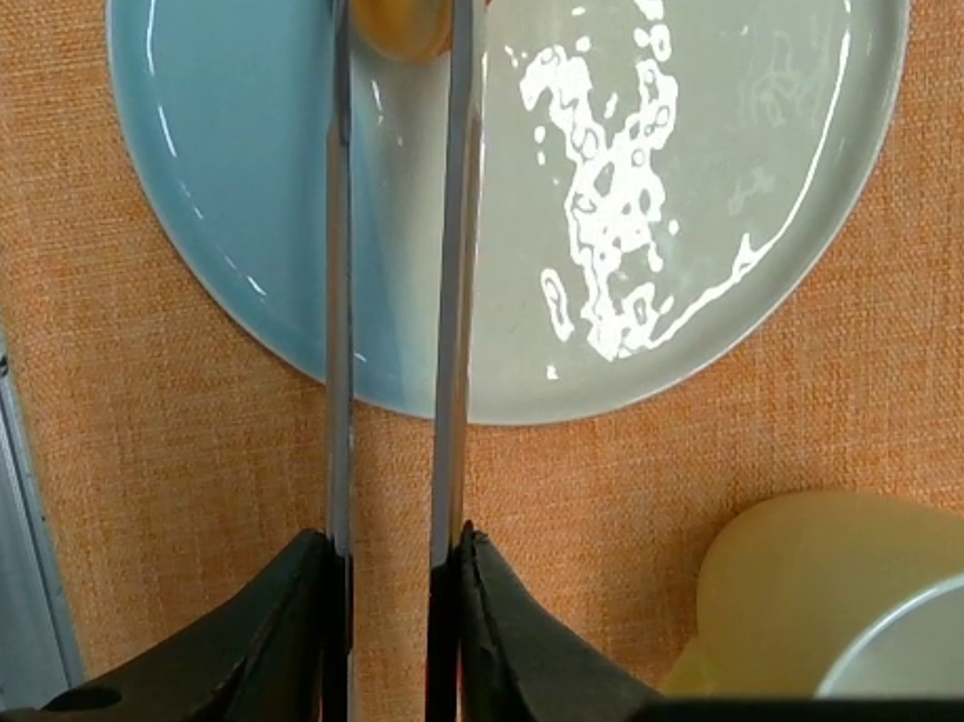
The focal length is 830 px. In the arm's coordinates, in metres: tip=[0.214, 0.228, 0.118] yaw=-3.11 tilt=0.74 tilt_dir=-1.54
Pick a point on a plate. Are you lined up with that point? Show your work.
Plate: at (693, 91)
Where the gripper would land if lowered straight down: (411, 462)
Offset right in the image ≈ 0.076 m
Offset up in the image ≈ 0.104 m
Image right, in the arm's axes = (cos(yaw), sin(yaw)) = (cos(-3.11), sin(-3.11)) = (-1.000, -0.032)
Image up, in the arm's axes = (-sin(yaw), cos(yaw)) = (0.032, -1.000)
Move = offset right × image right + offset up × image up = 0.076 × (-1.000, -0.032) + 0.104 × (0.032, -1.000) = (-0.073, -0.106) m
New position = tip + move = (0.214, 0.228) + (-0.073, -0.106) = (0.141, 0.122) m
Distance to move = √((-0.073)² + (-0.106)²) = 0.129 m
Lined up (within 0.02 m)? 0.129 ≥ 0.02, so no
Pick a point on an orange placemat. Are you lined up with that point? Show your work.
Orange placemat: at (931, 365)
Where the gripper would land if lowered straight down: (411, 462)
Offset right in the image ≈ 0.152 m
Offset up in the image ≈ 0.030 m
Image right, in the arm's axes = (cos(yaw), sin(yaw)) = (cos(-3.11), sin(-3.11)) = (-1.000, -0.032)
Image up, in the arm's axes = (-sin(yaw), cos(yaw)) = (0.032, -1.000)
Move = offset right × image right + offset up × image up = 0.152 × (-1.000, -0.032) + 0.030 × (0.032, -1.000) = (-0.151, -0.035) m
New position = tip + move = (0.214, 0.228) + (-0.151, -0.035) = (0.063, 0.193) m
Distance to move = √((-0.151)² + (-0.035)²) = 0.155 m
Lined up (within 0.02 m)? 0.155 ≥ 0.02, so no
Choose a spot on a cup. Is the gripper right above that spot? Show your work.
Cup: at (830, 592)
Where the gripper would land if lowered straight down: (411, 462)
Offset right in the image ≈ 0.089 m
Offset up in the image ≈ -0.015 m
Image right, in the arm's axes = (cos(yaw), sin(yaw)) = (cos(-3.11), sin(-3.11)) = (-1.000, -0.032)
Image up, in the arm's axes = (-sin(yaw), cos(yaw)) = (0.032, -1.000)
Move = offset right × image right + offset up × image up = 0.089 × (-1.000, -0.032) + (-0.015) × (0.032, -1.000) = (-0.089, 0.012) m
New position = tip + move = (0.214, 0.228) + (-0.089, 0.012) = (0.125, 0.240) m
Distance to move = √((-0.089)² + 0.012²) = 0.090 m
Lined up (within 0.02 m)? 0.090 ≥ 0.02, so no
